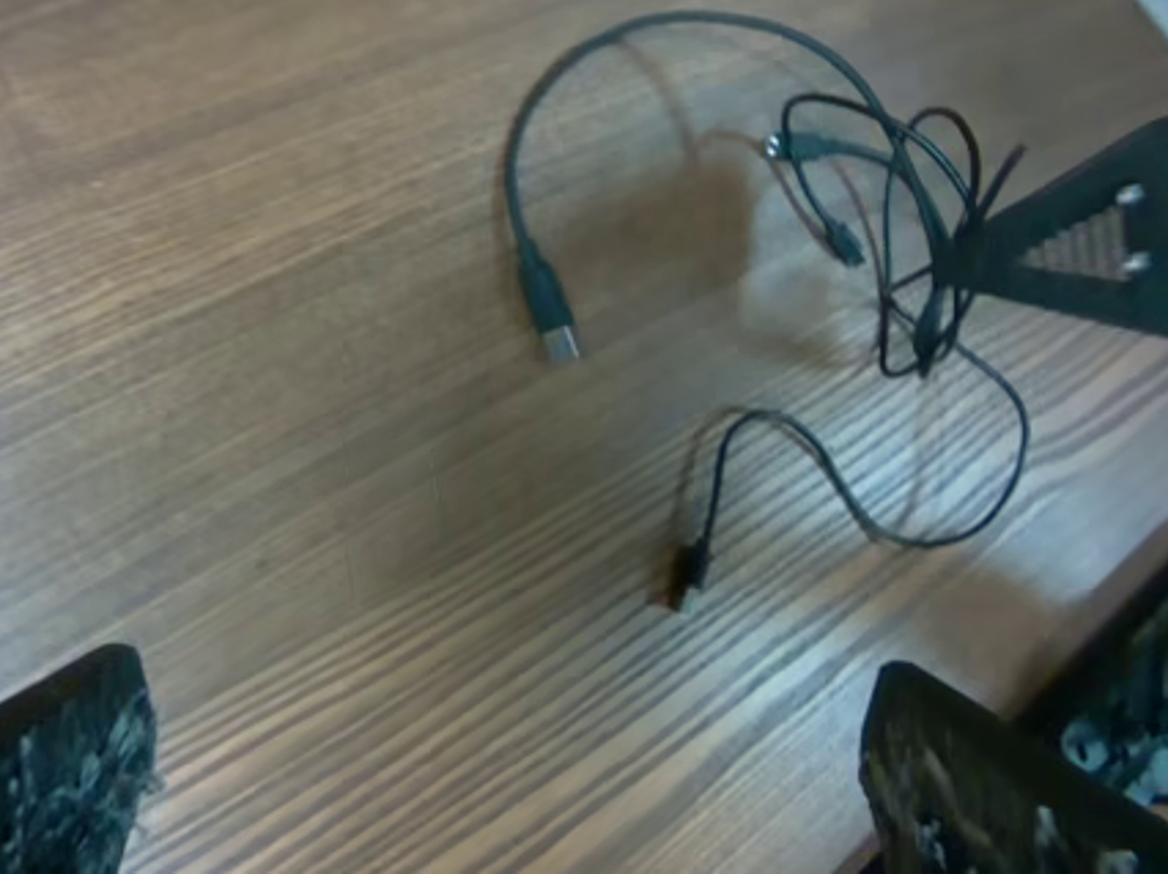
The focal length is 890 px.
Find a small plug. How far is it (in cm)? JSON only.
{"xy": [546, 297], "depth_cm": 34.5}
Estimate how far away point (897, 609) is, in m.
0.421
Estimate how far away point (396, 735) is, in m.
0.320
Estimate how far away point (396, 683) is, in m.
0.321
